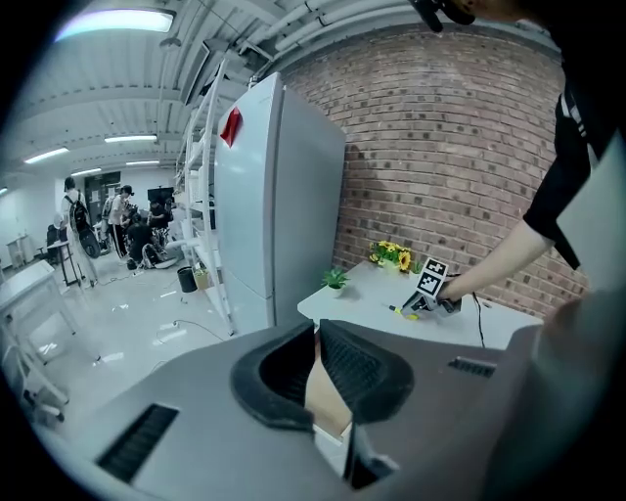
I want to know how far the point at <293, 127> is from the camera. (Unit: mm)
Depth: 447 mm.
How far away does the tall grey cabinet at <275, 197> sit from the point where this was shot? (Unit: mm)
The camera is 484 mm from the tall grey cabinet at <275, 197>.
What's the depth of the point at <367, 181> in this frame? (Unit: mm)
784 mm.
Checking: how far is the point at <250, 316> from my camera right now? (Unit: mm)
Around 704 mm.
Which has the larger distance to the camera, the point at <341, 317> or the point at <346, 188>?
The point at <346, 188> is the more distant one.
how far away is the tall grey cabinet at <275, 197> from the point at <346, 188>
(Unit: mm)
Around 553 mm.
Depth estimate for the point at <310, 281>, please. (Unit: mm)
It's roughly 811 mm from the lens.
